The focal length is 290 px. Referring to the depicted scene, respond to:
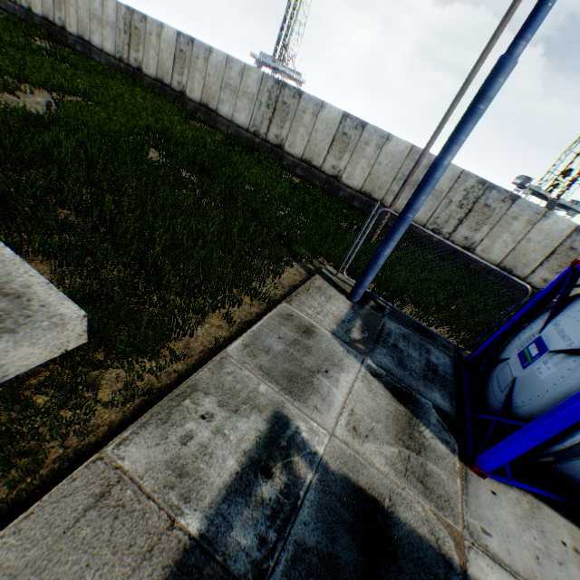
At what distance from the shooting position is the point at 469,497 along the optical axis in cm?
408

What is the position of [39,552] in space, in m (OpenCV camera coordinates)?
(-1.93, 2.02, 2.23)

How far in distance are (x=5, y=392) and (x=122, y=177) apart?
6.14 m

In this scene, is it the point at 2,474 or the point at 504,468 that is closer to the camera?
the point at 2,474

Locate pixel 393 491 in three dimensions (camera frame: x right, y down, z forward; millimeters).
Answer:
(1331, 2586, 3719)

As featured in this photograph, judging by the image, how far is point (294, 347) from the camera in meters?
5.10

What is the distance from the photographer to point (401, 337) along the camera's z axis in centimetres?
674

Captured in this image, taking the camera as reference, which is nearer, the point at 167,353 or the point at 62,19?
the point at 167,353

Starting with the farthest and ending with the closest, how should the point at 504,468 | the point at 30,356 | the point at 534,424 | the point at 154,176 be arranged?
the point at 154,176
the point at 504,468
the point at 534,424
the point at 30,356

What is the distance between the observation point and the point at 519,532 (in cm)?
396

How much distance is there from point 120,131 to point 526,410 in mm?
13631

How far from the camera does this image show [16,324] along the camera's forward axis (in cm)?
302

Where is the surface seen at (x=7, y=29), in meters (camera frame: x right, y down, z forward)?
(-15.26, -14.09, 15.68)

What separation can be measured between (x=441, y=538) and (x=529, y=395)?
2446 millimetres

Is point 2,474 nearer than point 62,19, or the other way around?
point 2,474

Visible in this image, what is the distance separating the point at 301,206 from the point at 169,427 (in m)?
9.61

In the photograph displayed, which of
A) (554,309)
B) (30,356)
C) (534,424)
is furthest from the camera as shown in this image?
(554,309)

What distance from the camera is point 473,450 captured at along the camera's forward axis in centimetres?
468

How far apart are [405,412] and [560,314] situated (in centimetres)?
308

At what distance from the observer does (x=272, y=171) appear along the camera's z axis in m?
14.2

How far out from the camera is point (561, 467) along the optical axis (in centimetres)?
397

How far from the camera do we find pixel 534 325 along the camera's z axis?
5312 millimetres

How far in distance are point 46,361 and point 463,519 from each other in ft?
18.1
